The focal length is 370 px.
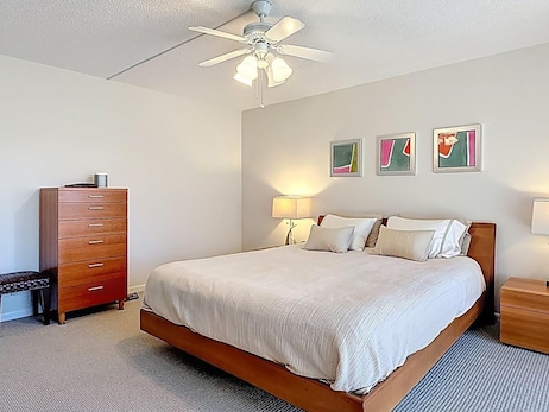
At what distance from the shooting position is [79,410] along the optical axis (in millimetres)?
2169

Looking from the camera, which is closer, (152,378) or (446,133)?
(152,378)

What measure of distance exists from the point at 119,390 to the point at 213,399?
63cm

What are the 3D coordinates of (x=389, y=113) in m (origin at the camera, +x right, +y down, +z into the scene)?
(1.32, -1.06, 4.16)

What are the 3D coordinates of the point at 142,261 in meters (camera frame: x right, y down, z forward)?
(-1.66, 0.71, 4.77)

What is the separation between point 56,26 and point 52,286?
7.62ft

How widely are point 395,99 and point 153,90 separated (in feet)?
9.74

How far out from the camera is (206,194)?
17.9ft

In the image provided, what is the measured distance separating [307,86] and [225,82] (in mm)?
989

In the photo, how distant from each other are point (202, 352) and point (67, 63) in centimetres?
325

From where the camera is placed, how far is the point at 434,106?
149 inches

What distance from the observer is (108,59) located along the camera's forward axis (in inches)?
148

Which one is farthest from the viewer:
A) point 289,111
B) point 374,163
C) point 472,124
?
point 289,111

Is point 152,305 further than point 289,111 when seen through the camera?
No

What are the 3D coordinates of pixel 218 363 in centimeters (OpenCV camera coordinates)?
(-35, 100, 233)

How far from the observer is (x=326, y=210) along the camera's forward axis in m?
4.79

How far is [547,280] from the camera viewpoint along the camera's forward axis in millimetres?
3040

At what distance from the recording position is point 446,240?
3.33m

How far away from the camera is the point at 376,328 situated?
5.72ft

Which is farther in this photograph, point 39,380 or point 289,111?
point 289,111

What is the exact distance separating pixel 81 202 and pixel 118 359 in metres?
1.64

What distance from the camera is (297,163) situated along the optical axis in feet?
16.8

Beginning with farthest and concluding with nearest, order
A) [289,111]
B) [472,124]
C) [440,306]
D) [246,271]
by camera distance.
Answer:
1. [289,111]
2. [472,124]
3. [246,271]
4. [440,306]
